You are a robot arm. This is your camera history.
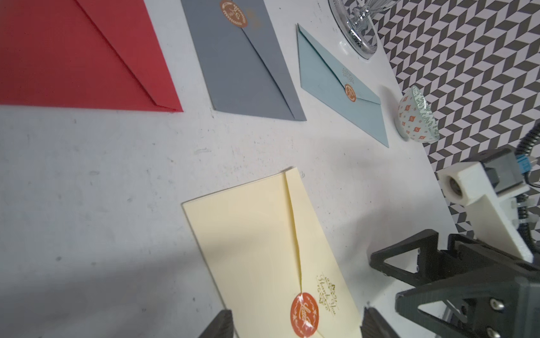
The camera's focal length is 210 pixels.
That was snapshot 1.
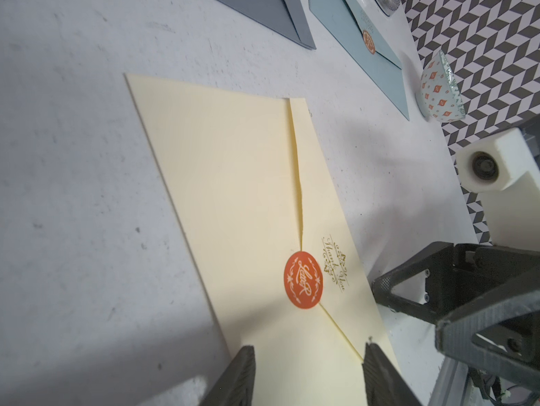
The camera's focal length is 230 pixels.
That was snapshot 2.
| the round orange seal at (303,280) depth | 5.2 inches |
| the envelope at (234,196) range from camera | 4.8 inches |
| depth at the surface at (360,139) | 9.0 inches |
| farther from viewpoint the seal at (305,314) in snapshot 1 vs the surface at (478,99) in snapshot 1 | the surface at (478,99) in snapshot 1 |
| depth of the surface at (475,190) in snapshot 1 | 6.4 inches |
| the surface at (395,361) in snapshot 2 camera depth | 6.4 inches |
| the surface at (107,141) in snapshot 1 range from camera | 5.3 inches |
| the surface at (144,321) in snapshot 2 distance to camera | 3.3 inches |
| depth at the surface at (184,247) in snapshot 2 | 3.9 inches |
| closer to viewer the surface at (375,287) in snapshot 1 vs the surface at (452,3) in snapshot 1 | the surface at (375,287) in snapshot 1 |
